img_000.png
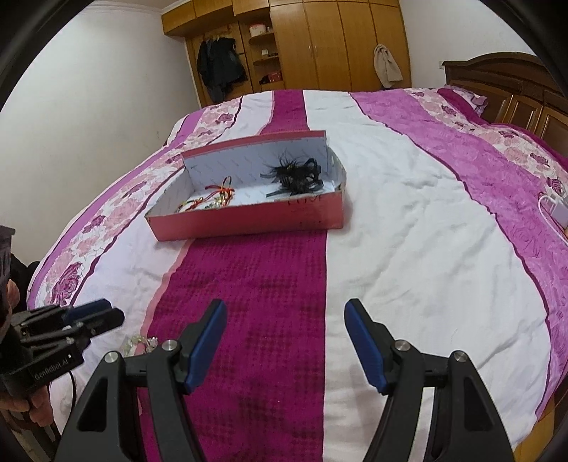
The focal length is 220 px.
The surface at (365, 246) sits 8.7 inches from the camera.
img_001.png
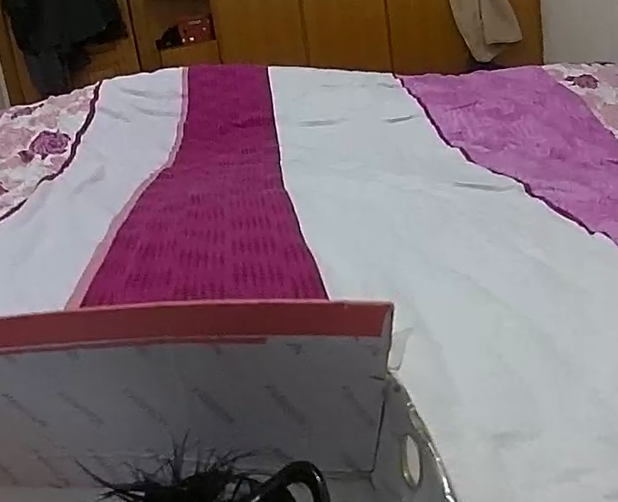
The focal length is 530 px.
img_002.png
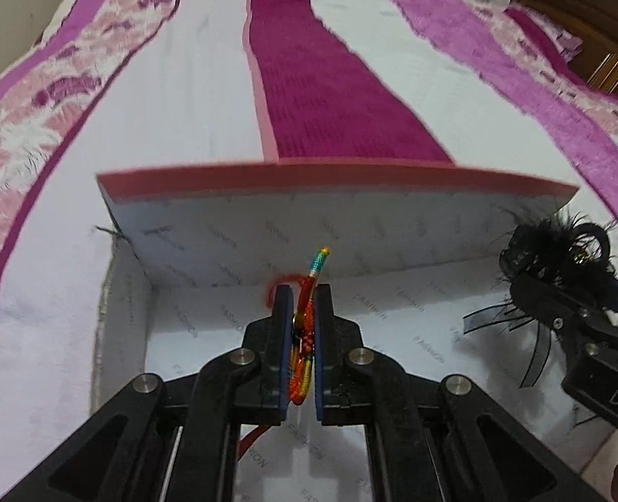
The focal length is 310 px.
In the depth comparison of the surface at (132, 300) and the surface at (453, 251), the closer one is the surface at (132, 300).
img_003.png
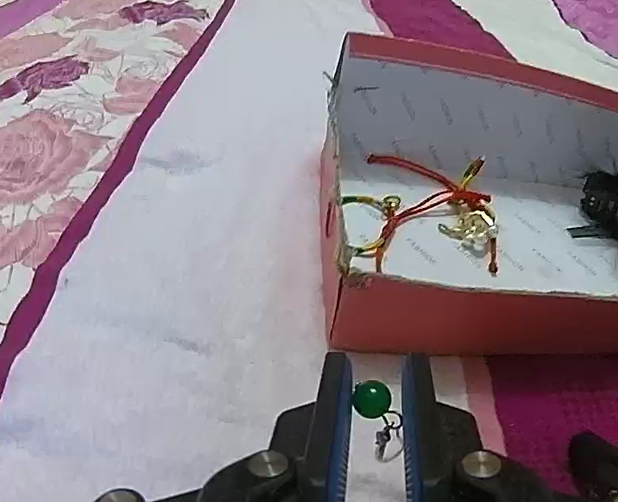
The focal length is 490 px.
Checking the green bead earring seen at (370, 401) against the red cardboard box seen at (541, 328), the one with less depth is the green bead earring.
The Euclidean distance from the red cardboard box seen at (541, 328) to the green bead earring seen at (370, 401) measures 4.4 inches.
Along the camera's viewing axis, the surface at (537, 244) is 10.6 inches out.
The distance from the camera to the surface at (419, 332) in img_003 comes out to 7.6 inches.
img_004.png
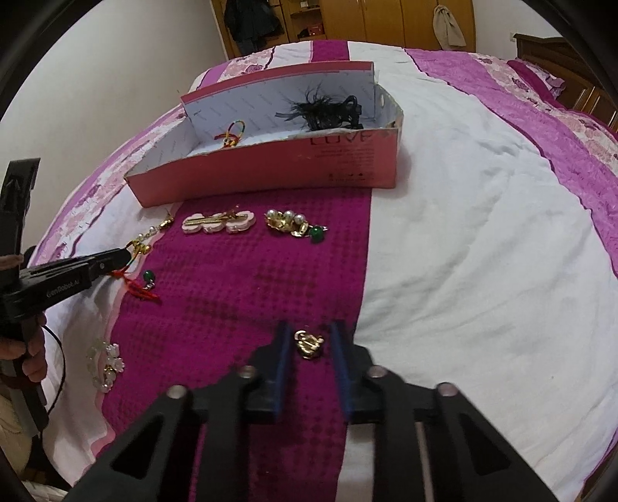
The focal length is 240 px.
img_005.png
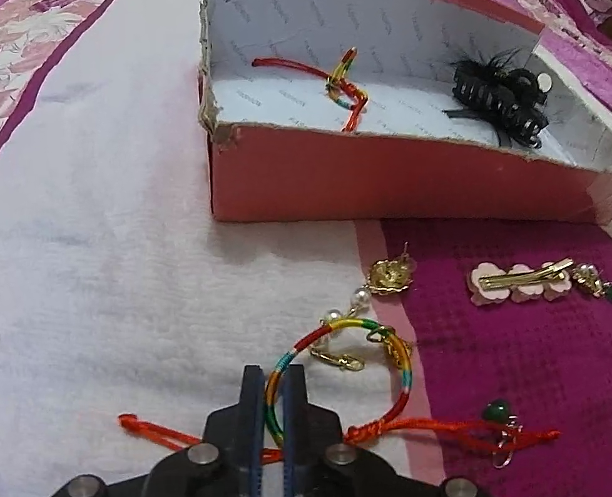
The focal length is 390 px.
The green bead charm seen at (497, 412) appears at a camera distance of 4.4 inches.
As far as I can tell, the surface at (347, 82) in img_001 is 43.3 inches from the camera.
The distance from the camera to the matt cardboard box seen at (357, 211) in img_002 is 5.6 inches.
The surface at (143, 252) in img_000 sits 10.8 inches from the camera.
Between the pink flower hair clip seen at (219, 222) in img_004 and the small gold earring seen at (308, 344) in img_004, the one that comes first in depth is the small gold earring.
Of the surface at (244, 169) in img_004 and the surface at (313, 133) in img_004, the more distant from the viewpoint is the surface at (244, 169) in img_004.
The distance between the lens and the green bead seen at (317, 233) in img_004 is 5.7 inches.
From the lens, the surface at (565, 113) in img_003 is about 11.3 inches away.
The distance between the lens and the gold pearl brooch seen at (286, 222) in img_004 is 6.0 inches.
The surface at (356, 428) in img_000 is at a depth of 3.9 inches.
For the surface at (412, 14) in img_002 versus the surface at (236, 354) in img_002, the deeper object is the surface at (412, 14) in img_002.
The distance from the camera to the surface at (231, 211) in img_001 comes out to 20.7 inches.
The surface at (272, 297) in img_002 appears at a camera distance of 6.7 inches.
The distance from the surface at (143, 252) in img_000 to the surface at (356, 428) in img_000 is 12.9 inches.
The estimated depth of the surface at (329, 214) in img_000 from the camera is 9.6 inches.
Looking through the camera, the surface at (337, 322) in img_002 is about 3.9 inches away.
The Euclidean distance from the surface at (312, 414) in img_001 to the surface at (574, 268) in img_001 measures 11.4 inches.
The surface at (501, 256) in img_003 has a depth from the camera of 10.1 inches.
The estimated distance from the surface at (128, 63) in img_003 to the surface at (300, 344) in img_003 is 12.5 inches.
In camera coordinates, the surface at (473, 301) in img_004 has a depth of 4.0 inches.
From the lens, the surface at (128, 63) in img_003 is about 15.3 inches away.
